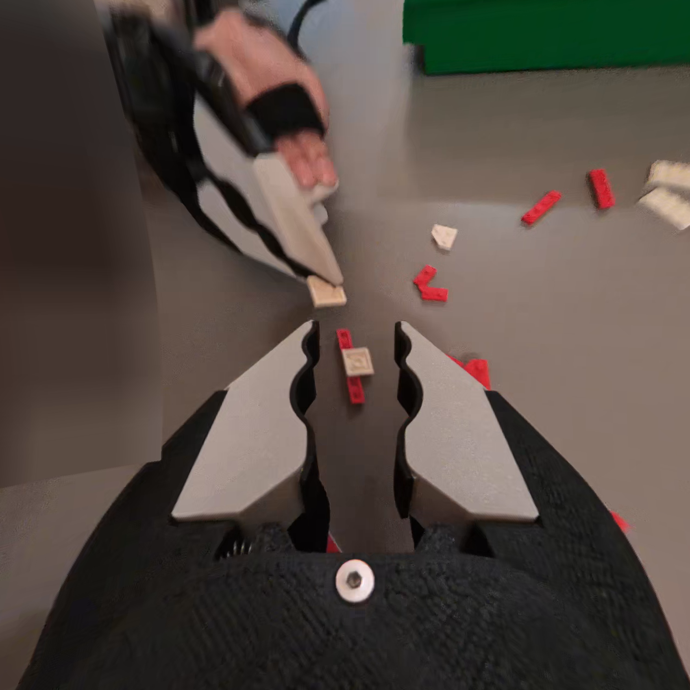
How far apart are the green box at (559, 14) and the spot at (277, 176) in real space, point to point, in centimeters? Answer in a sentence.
The distance of the green box at (559, 14) from the spot at (277, 176) is about 27.1 centimetres.
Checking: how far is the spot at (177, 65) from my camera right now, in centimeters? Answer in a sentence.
Seen from the camera, the spot at (177, 65) lies at a depth of 15.0 centimetres.
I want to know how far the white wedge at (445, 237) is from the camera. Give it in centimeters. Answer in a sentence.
The depth of the white wedge at (445, 237) is 22.3 centimetres.
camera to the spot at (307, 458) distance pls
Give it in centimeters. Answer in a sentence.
From where the picture was taken, the spot at (307, 458) is about 7.4 centimetres away.
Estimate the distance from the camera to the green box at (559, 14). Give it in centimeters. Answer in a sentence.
Measured from the camera, the green box at (559, 14) is 24.4 centimetres away.
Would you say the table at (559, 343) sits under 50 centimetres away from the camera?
yes
